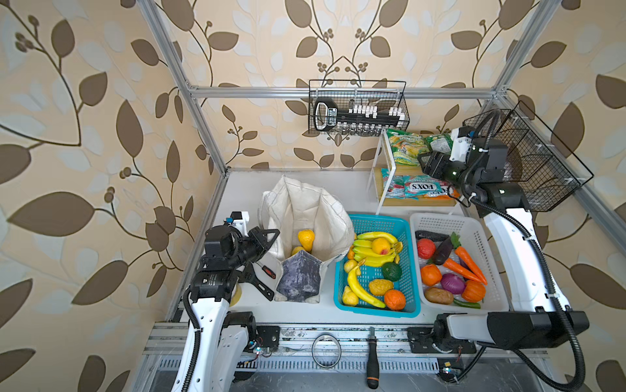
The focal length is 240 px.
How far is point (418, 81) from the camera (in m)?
0.91
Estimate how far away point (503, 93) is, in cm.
90.0
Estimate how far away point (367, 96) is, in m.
0.93
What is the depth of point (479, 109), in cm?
100.6
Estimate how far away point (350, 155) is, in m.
1.20
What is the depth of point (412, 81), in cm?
91.6
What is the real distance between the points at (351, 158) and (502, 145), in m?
0.76
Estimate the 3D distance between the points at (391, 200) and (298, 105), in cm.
53.4
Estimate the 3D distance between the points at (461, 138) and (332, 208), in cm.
41.5
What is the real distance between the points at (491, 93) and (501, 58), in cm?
12.3
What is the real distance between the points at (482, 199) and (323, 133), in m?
0.78
